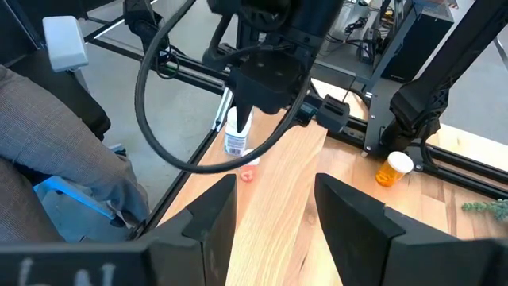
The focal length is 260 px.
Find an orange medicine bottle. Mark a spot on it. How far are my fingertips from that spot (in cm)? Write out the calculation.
Where the fingertips would meet: at (278, 185), depth ≈ 10.9 cm
Orange medicine bottle: at (398, 166), depth ≈ 47.7 cm
Ahead = object depth - fingertip depth = 47.7 - 10.9 = 36.8 cm
Right of the fingertips ≈ 25.9 cm
Down from the fingertips ≈ 2.9 cm
Straight-line distance = sqrt(ahead^2 + right^2 + down^2) = sqrt(36.8^2 + 25.9^2 + 2.9^2) = 45.1 cm
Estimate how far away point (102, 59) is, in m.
1.991
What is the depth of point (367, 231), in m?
0.068
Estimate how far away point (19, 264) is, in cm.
3.5
